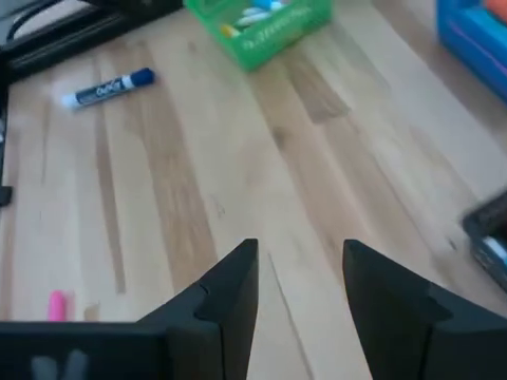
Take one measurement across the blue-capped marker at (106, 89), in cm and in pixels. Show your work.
Real size: about 12.7 cm
Edge pixels: (63, 105), (154, 73)
Size in the image = sqrt((154 - 63)^2 + (105 - 73)^2) = 96 px
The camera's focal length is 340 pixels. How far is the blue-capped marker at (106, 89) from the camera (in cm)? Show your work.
Distance from the camera = focal length * real size / size in the image = 340 * 12.7 / 96 = 45.0 cm
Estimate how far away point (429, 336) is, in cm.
5.9
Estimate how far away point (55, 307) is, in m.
0.305
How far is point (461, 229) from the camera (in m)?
0.269
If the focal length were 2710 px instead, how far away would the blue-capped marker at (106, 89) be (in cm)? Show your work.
Distance from the camera = focal length * real size / size in the image = 2710 * 12.7 / 96 = 358.5 cm
